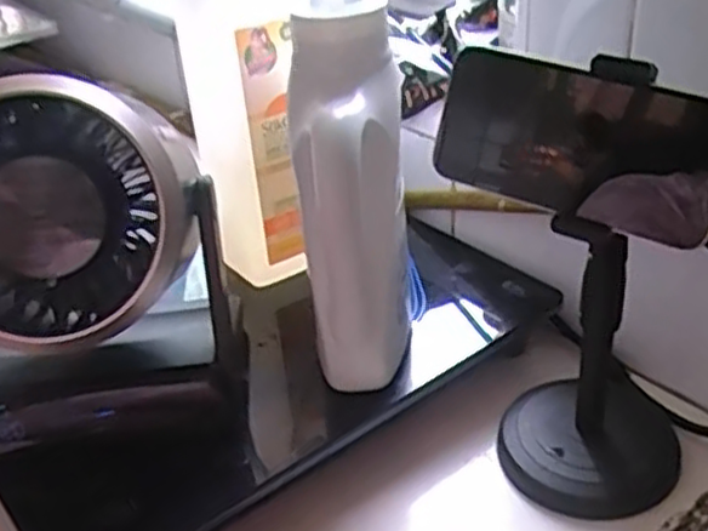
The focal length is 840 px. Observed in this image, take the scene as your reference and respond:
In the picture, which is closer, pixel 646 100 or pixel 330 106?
pixel 646 100

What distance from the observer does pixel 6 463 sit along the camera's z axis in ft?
1.636

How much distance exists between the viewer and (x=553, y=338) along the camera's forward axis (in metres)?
0.626

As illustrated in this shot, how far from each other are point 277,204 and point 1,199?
202 millimetres

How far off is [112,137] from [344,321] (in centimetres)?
16.5

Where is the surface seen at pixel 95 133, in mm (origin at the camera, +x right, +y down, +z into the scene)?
(-143, -73, 467)

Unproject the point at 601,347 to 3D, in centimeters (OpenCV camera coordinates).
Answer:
(14.4, 4.7, 48.4)

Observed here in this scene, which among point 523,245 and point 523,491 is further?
point 523,245

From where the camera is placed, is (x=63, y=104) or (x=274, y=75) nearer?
(x=63, y=104)

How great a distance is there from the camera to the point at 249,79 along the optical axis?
0.546m

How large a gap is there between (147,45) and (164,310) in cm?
69.5

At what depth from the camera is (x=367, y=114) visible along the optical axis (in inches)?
18.08

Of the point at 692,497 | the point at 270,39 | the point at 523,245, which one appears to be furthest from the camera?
the point at 523,245

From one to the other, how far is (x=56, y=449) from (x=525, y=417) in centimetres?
28.9

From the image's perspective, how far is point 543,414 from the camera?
21.07 inches

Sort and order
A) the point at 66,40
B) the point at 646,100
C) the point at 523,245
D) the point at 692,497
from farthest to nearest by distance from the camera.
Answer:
the point at 66,40 > the point at 523,245 > the point at 692,497 > the point at 646,100

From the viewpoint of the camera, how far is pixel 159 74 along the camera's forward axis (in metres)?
1.211

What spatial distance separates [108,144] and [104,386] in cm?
15.0

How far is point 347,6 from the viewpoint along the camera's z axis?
463 millimetres

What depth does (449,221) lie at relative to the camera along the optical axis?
2.287 feet

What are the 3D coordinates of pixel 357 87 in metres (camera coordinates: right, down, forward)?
(0.002, -0.099, 0.465)

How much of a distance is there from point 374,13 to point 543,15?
24.5 centimetres

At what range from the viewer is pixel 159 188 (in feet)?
1.406
